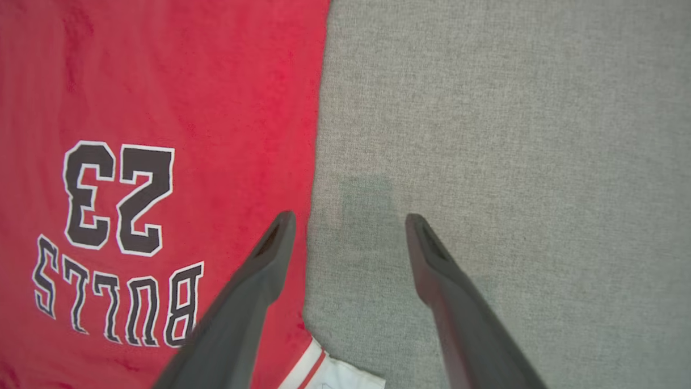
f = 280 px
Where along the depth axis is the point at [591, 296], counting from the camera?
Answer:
about 18.7 cm
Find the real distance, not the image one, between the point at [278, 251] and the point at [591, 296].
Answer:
about 21.9 cm
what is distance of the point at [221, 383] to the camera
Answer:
about 5.4 cm
